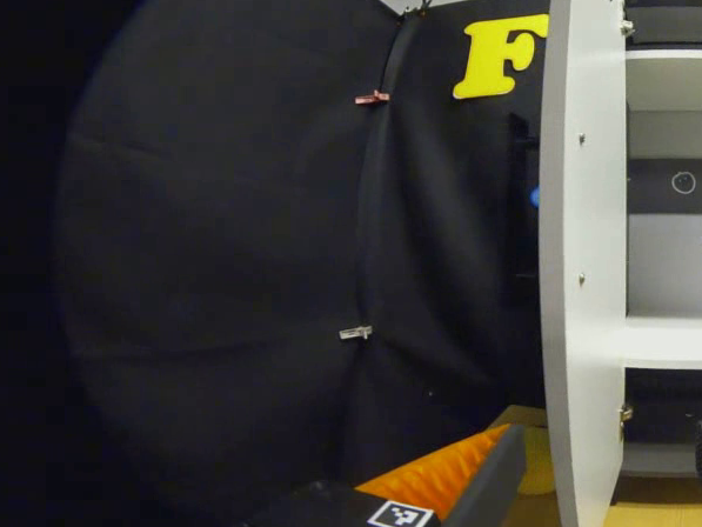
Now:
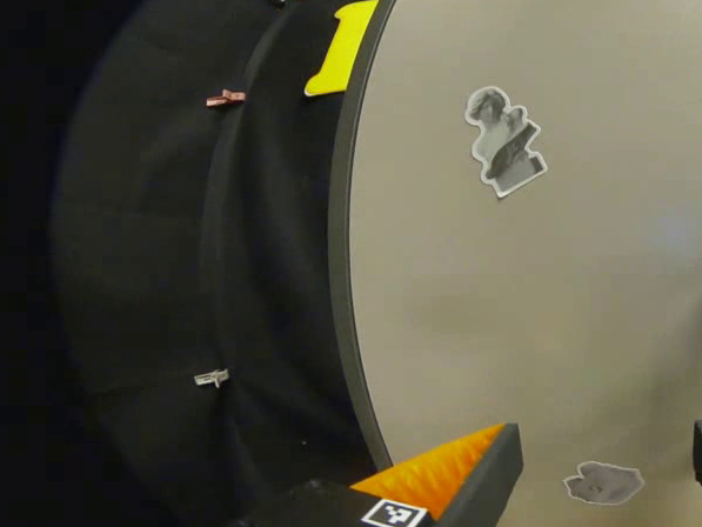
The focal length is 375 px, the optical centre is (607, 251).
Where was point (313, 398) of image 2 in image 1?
[455, 348]
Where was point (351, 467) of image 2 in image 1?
[476, 413]
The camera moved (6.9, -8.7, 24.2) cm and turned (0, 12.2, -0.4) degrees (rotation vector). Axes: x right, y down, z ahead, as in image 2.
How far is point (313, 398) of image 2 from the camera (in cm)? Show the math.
In image 1: (455, 348)
Lens distortion: too large to triangulate
Depth ≈ 62.6 cm
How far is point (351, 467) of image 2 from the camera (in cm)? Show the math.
In image 1: (476, 413)
Lens distortion: too large to triangulate
Depth ≈ 65.3 cm
